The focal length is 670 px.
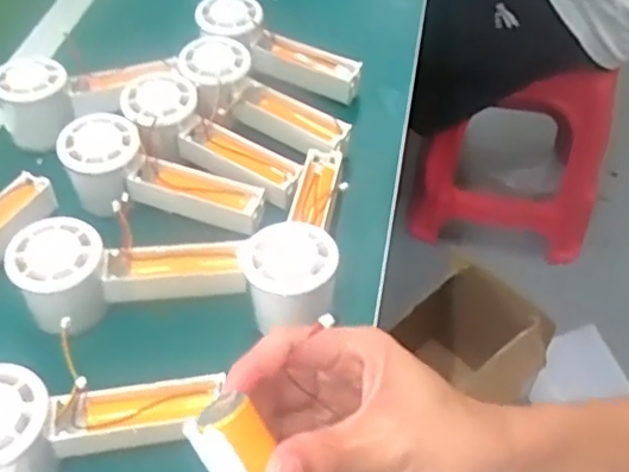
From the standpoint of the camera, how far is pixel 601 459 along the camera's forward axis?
1.010 feet

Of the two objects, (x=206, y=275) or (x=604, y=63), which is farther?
(x=604, y=63)

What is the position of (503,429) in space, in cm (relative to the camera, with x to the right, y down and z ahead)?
(8.1, 8.3, 29.0)

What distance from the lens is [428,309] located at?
3.503ft

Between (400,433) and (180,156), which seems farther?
(180,156)

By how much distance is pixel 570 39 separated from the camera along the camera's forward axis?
101.9 cm

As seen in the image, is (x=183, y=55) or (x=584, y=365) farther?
(x=584, y=365)

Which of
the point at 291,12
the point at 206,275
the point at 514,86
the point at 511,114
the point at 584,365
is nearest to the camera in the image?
the point at 206,275

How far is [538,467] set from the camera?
0.957 feet

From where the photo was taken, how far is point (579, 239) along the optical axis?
133.9 cm

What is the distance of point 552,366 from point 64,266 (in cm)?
106.6

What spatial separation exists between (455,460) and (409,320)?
0.82 metres

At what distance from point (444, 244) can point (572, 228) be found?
25.7cm

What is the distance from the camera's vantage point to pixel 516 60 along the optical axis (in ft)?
3.52

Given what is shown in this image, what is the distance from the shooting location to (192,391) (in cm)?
38.1

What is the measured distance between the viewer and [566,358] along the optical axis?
1.26 m

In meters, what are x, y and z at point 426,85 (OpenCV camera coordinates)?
(0.190, -0.257, 1.145)

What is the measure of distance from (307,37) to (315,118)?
51.2cm

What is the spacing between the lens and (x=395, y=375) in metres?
0.28

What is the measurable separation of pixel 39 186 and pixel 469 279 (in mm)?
732

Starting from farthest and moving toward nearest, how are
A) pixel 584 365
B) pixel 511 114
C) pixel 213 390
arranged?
pixel 511 114
pixel 584 365
pixel 213 390

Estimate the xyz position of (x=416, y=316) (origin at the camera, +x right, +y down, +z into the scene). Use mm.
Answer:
(164, 130, 1081)

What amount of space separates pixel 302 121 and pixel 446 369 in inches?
31.59
